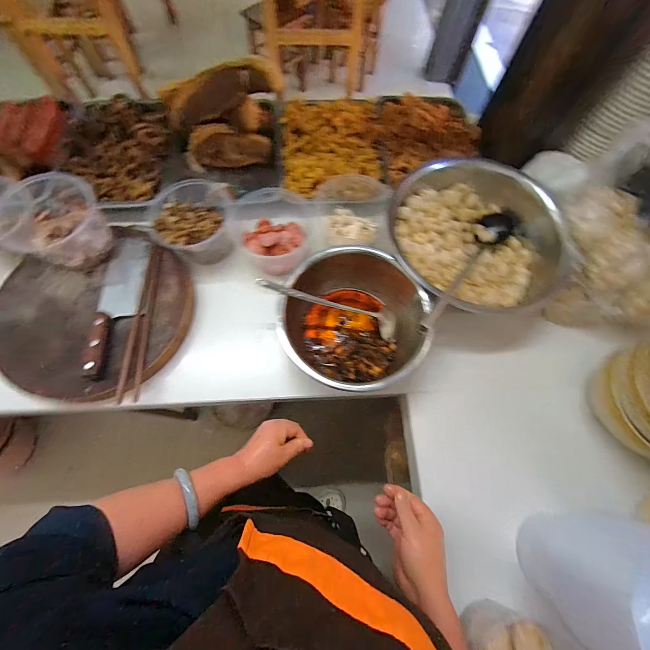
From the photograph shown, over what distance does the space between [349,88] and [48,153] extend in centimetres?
195.6

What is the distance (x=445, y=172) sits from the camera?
0.68 metres

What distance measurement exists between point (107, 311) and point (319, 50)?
2.48m

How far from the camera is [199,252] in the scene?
61.5 centimetres

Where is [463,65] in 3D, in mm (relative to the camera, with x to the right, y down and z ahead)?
(983, -1839, 2133)

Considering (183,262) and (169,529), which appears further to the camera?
(183,262)

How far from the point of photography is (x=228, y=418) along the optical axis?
104.0 cm

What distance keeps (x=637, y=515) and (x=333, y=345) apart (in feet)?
1.92

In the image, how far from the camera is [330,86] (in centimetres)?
218.0

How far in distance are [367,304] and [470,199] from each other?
0.35m

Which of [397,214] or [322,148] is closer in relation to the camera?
[397,214]

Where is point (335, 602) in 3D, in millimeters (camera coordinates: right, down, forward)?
(7, 197, 214)

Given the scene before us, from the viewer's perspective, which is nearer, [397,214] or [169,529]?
[169,529]

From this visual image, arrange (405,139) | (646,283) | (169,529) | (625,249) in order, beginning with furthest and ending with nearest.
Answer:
(405,139) > (646,283) > (625,249) > (169,529)

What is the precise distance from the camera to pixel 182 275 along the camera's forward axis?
617 millimetres

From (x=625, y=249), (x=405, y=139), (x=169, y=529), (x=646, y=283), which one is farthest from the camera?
(x=405, y=139)

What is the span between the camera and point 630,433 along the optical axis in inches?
20.33

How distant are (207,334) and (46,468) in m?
1.18

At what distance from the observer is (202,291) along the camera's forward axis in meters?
0.64

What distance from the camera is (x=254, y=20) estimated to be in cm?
177.2

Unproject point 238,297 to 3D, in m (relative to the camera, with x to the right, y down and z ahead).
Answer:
(-0.195, -0.062, 0.683)

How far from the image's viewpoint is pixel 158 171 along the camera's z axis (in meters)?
0.74

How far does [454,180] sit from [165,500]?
0.79 meters
